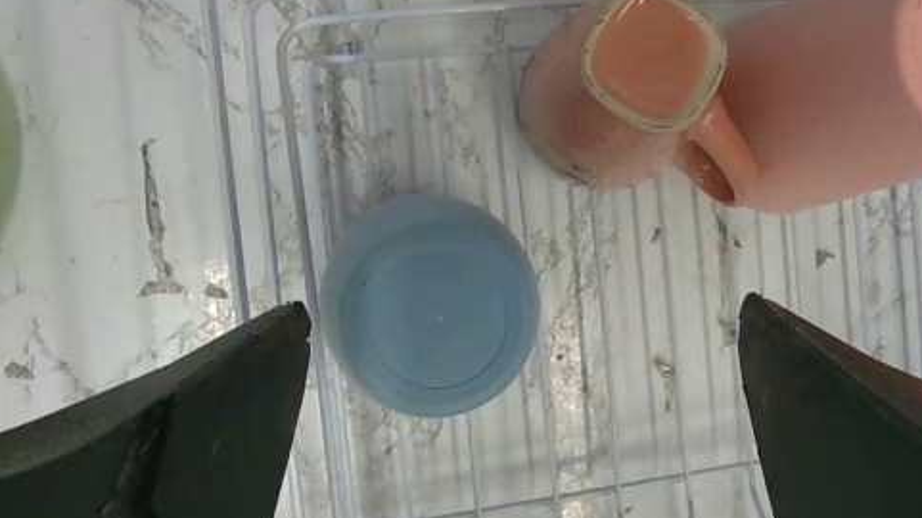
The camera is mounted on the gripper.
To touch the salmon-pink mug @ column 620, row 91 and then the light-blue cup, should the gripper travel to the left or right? left
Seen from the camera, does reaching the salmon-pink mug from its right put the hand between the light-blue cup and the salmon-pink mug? no
